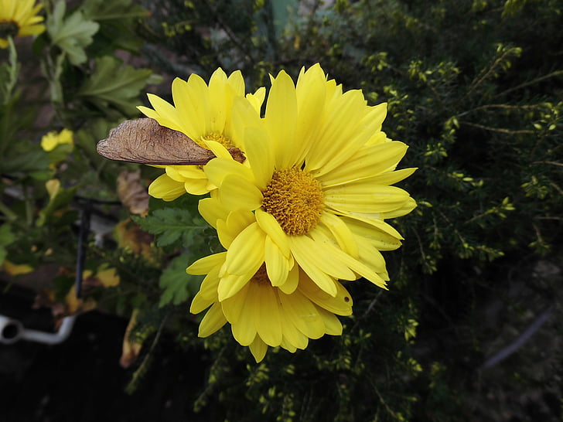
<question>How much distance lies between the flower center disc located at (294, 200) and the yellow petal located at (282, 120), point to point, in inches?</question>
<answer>About 0.9 inches.</answer>
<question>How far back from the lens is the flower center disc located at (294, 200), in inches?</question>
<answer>About 4.3 inches.</answer>
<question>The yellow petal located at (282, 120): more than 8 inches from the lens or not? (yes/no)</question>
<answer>No.</answer>
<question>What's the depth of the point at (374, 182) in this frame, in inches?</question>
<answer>About 4.4 inches.</answer>
